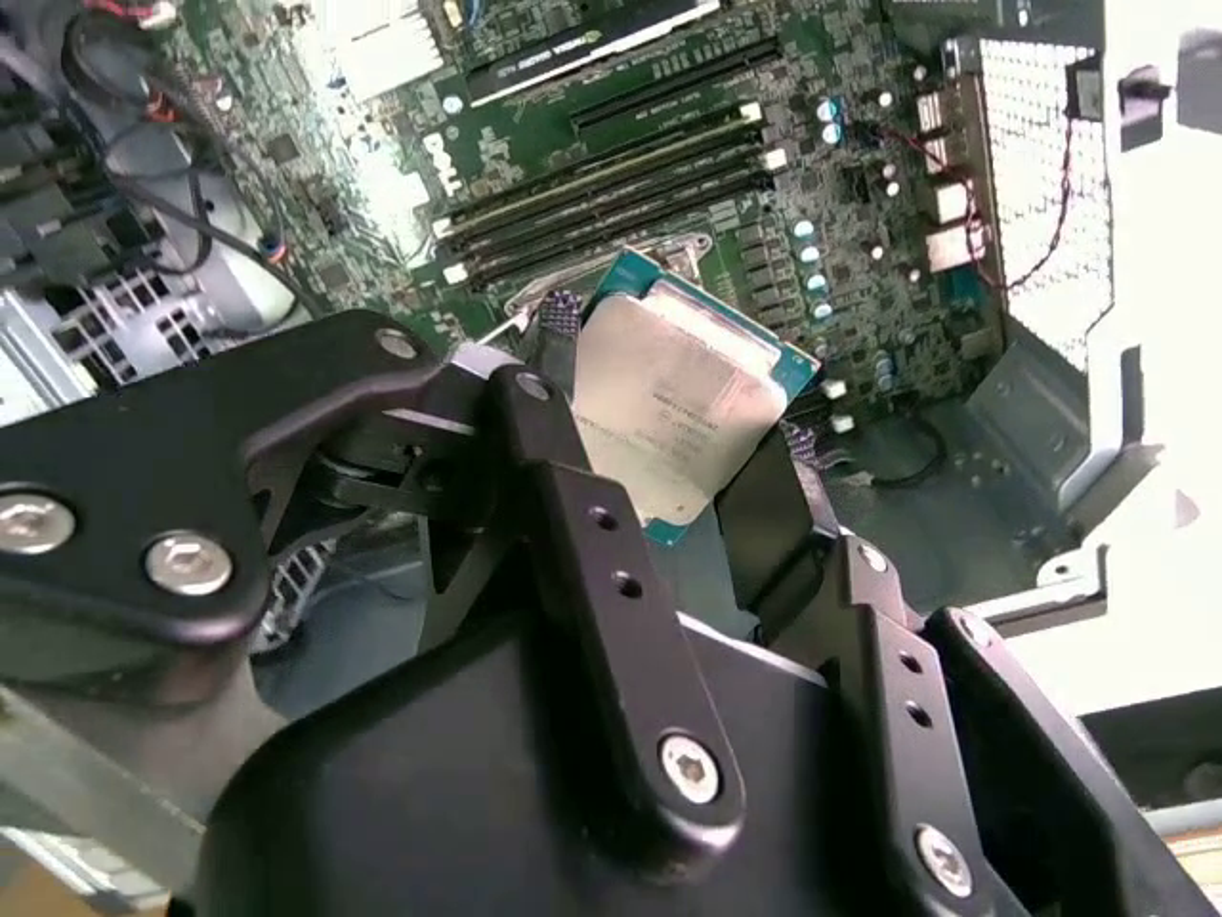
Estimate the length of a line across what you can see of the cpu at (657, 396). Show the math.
Real size ≈ 3.9 cm
Edge pixels: (577, 343), (748, 457)
Size in pixels = √((748 − 577)² + (457 − 343)²) = 206 px
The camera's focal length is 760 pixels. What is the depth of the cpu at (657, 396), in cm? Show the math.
Distance = focal length × real size / size in pixels = 760 × 3.9 / 206 = 14.4 cm
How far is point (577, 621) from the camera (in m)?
0.07
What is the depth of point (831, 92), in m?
0.32
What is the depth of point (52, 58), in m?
0.30
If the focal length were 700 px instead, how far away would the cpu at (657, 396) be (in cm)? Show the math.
Distance = focal length × real size / size in pixels = 700 × 3.9 / 206 = 13.3 cm
